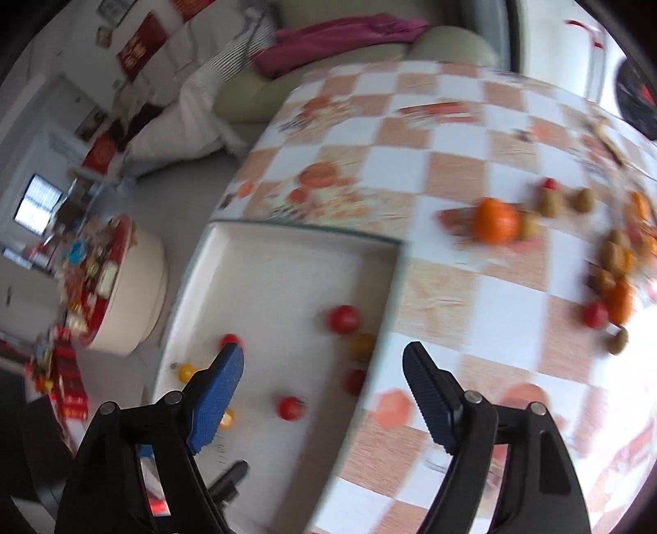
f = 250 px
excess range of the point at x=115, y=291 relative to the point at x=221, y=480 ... 721 mm.
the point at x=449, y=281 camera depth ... 181 mm.
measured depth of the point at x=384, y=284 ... 198 mm.
